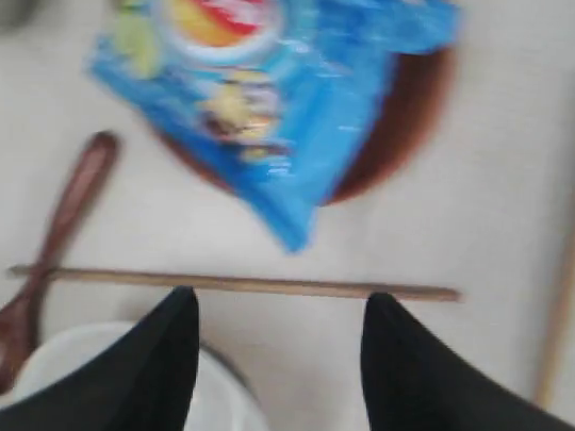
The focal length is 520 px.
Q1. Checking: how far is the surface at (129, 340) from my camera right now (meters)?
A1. 0.090 m

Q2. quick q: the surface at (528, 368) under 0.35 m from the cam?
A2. yes

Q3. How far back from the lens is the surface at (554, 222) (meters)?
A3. 0.227 m

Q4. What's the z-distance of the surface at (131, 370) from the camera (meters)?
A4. 0.080 m

